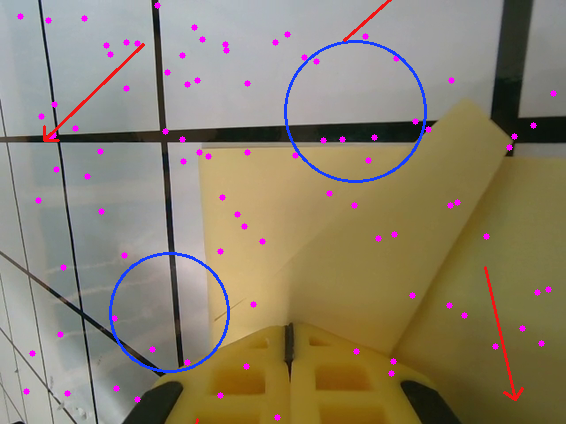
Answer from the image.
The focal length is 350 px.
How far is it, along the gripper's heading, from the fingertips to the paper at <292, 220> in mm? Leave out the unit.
10
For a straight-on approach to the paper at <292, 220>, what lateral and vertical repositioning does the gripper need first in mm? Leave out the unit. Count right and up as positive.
[+0, +32]
